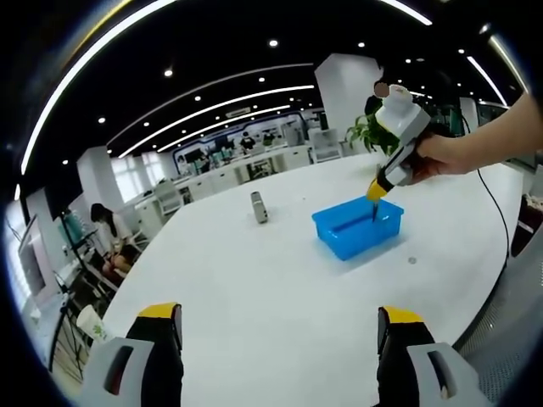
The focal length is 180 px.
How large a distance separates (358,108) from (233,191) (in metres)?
2.770

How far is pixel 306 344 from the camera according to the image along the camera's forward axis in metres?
0.186

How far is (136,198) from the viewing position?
403.2cm

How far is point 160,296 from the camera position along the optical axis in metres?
0.320

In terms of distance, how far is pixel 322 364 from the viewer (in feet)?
0.509

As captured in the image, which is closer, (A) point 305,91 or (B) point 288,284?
(B) point 288,284

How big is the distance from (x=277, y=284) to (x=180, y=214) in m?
0.832

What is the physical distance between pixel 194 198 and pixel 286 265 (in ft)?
8.692

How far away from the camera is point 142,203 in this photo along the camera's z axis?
94.05 inches

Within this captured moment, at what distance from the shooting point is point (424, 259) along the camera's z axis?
24.0 centimetres

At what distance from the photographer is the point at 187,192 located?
8.972ft

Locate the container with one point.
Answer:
(356, 227)

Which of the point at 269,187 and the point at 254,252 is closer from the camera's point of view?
the point at 254,252

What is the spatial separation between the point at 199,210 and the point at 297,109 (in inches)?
202.12

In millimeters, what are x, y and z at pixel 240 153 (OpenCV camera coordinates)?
(-1203, -1979, 4872)

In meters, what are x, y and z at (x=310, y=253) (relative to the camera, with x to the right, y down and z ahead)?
(0.057, 0.066, 0.352)

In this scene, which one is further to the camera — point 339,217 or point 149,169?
point 149,169

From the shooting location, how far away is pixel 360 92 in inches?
87.18
